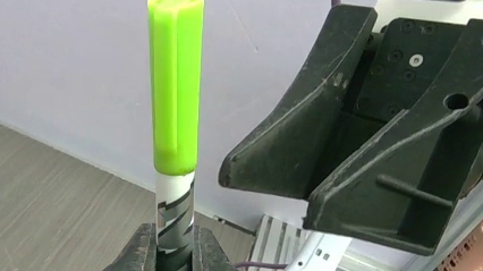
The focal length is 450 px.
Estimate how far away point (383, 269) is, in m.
0.845
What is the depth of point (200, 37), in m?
0.098
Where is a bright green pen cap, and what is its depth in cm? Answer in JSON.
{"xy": [175, 11], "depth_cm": 9.1}
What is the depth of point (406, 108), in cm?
20.9
